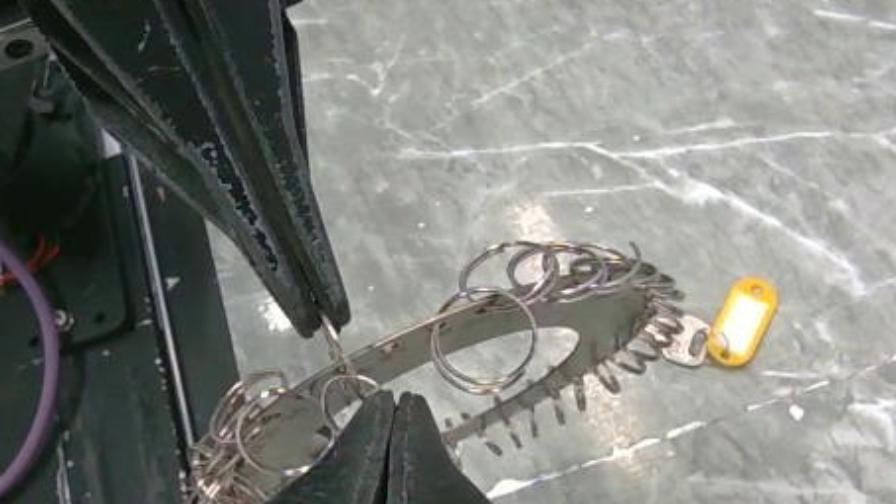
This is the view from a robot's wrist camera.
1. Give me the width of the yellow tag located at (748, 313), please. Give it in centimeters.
2.3 centimeters
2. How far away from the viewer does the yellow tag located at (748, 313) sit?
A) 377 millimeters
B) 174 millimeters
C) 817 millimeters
A)
